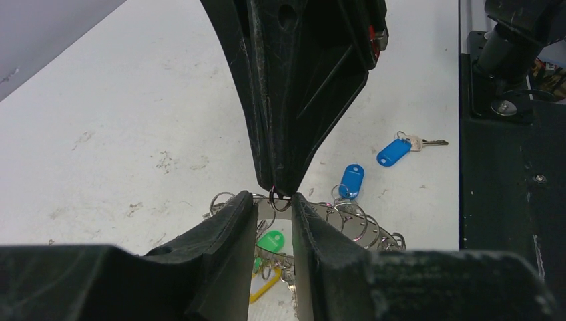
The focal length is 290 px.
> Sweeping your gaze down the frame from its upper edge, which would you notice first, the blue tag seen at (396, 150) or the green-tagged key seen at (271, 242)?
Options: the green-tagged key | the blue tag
the blue tag
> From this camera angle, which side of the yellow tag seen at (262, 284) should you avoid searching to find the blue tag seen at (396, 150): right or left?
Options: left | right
left
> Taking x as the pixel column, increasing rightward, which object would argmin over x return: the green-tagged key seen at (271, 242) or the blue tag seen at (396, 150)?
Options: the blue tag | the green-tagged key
the green-tagged key
